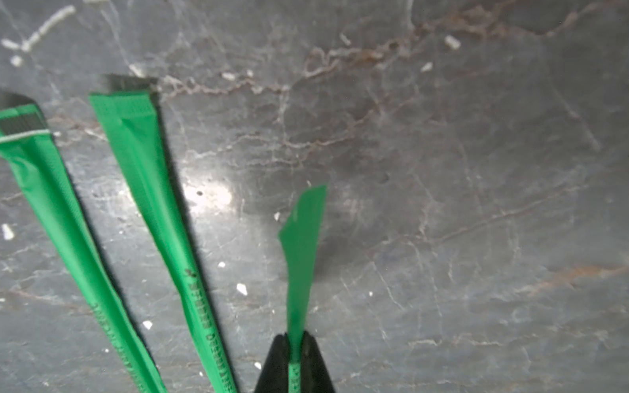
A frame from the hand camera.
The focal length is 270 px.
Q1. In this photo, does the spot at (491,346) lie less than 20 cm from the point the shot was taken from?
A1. yes

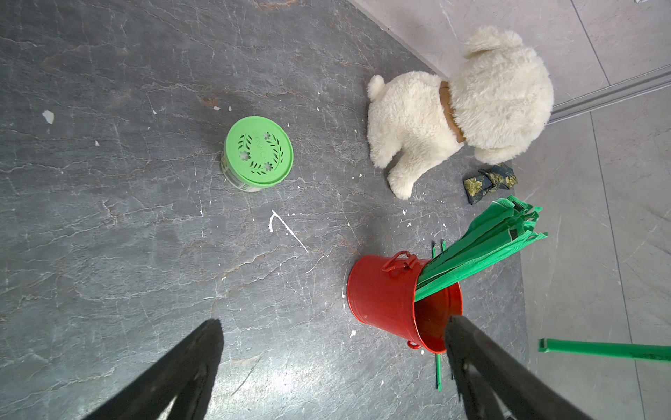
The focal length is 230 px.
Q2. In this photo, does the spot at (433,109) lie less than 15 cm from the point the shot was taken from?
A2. no

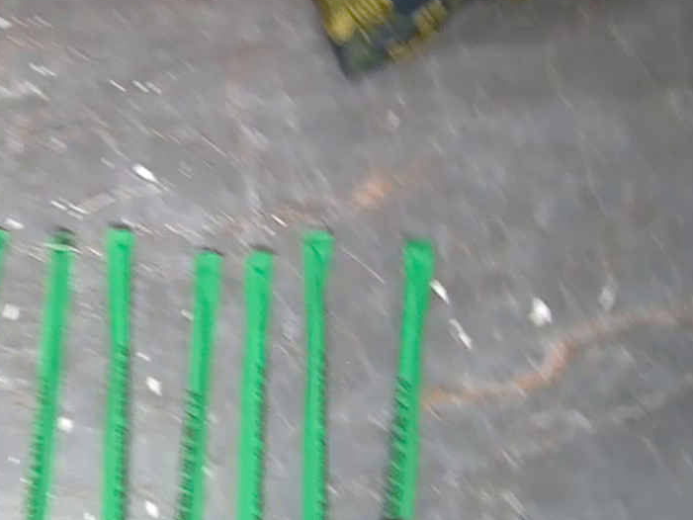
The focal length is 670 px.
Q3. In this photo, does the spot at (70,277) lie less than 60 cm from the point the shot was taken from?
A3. yes

